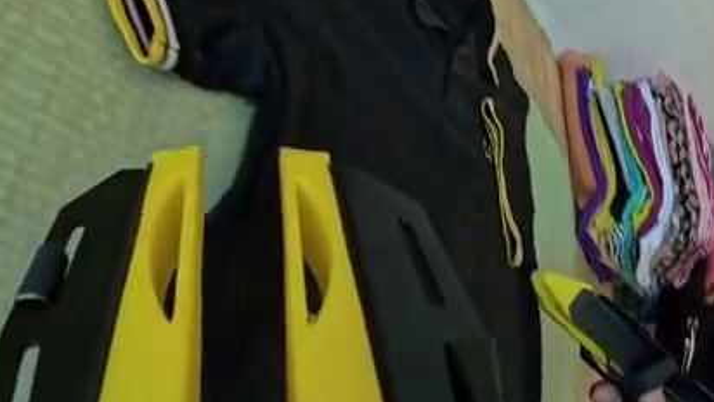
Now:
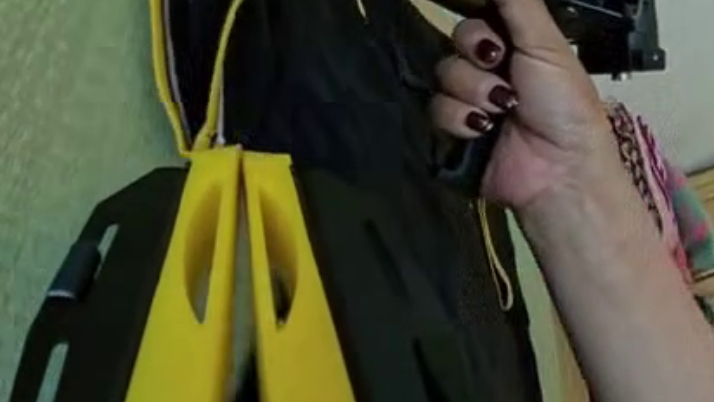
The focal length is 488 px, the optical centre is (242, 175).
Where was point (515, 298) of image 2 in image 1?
[525, 259]
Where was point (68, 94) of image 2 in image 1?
out of view
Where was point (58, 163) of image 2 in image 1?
[38, 42]
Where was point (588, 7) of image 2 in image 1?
moved
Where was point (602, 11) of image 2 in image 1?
moved
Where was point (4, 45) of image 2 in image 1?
out of view
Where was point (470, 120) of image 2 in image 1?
moved
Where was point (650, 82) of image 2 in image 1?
[708, 64]
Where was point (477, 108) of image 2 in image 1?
moved
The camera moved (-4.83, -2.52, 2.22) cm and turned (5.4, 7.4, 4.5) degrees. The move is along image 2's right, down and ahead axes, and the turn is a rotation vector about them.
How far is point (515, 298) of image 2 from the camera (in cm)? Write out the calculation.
Match in image 1: (525, 259)
Lens distortion: too large to triangulate
Estimated depth: about 49.4 cm
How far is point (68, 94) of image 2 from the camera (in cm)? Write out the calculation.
Match in image 1: out of view, so can't triangulate
Estimated depth: about 16.2 cm
